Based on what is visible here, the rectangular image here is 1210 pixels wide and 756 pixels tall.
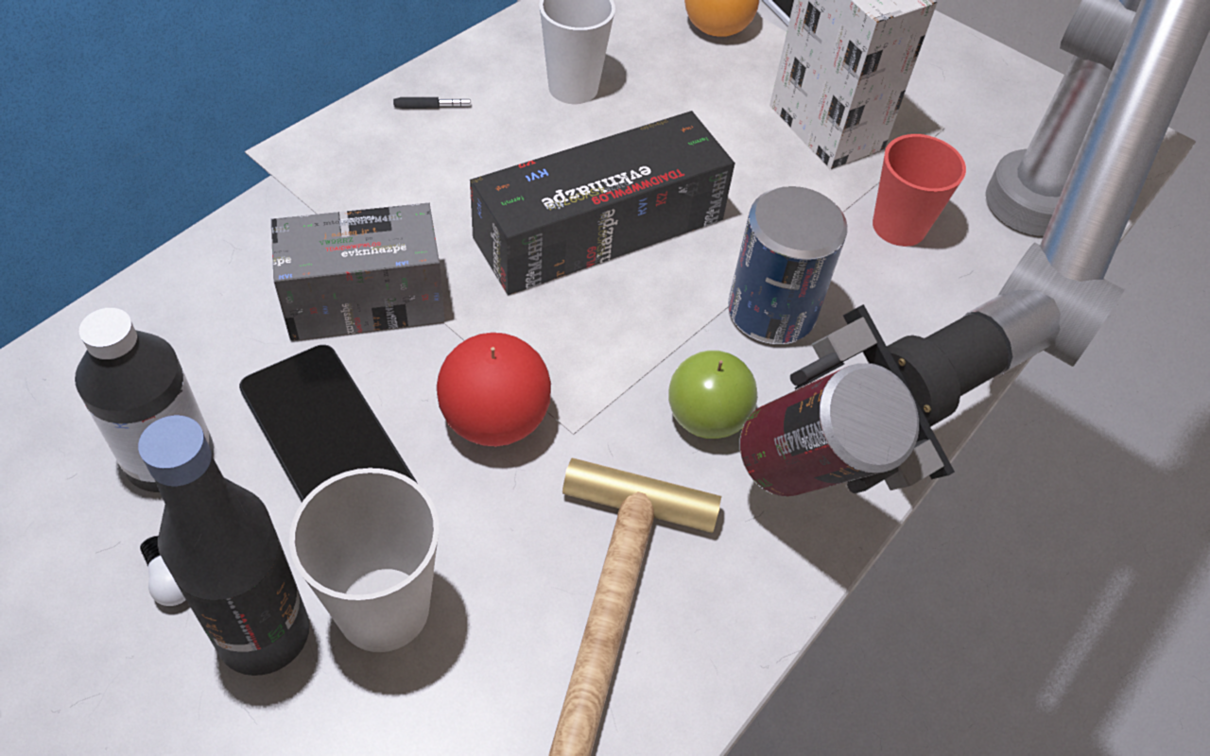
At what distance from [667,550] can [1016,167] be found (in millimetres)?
491

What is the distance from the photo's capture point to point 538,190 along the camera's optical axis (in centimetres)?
86.4

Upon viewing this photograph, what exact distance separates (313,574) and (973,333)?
0.452 metres

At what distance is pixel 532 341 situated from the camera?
33.94 inches

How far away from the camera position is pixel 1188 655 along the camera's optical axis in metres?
1.767

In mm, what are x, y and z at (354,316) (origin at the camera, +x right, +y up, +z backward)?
(-194, 48, -838)

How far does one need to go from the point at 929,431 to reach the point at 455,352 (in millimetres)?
327

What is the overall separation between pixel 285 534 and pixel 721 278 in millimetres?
406

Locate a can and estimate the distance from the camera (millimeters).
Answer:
[831,432], 629 millimeters

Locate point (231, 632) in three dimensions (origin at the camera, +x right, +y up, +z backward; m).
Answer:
(-0.219, -0.149, -0.637)

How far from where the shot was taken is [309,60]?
4.427 ft

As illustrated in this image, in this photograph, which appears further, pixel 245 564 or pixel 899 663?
pixel 899 663

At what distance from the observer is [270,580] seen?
2.030ft

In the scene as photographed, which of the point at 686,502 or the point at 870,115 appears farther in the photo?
the point at 870,115

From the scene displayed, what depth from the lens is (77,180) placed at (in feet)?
3.863

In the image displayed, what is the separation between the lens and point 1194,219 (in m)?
2.368

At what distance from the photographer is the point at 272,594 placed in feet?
2.063
